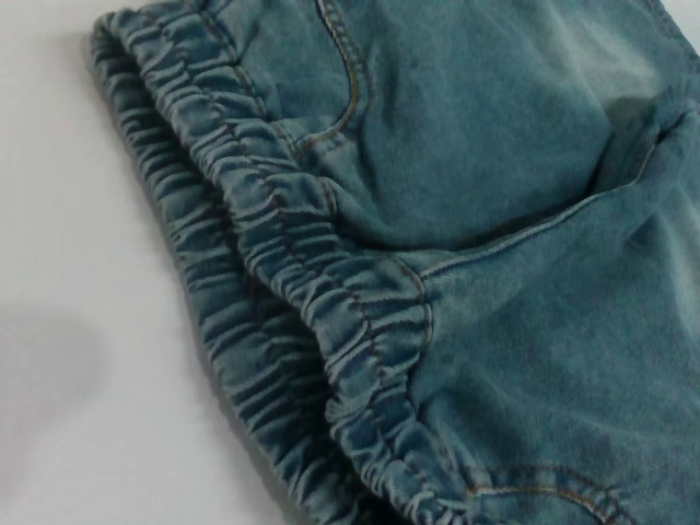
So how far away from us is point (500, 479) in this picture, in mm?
225 millimetres.
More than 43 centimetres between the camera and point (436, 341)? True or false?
False.
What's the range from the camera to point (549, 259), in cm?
30.1 centimetres.
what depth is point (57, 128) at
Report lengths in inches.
8.5 inches.
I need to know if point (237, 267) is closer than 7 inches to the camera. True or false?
False.
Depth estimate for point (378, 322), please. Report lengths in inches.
8.7 inches.
